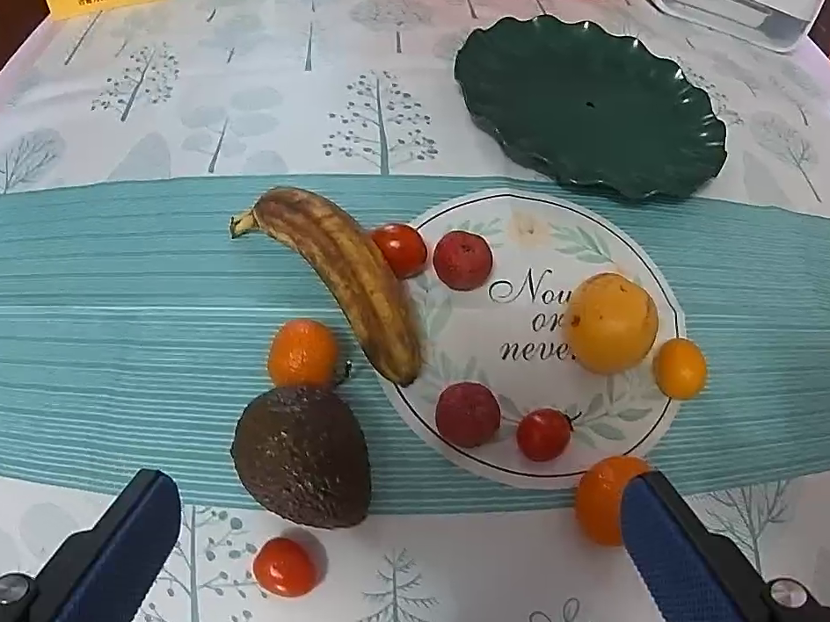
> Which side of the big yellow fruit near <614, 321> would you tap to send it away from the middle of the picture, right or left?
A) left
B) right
A
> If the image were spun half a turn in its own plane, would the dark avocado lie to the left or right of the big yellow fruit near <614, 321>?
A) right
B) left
A
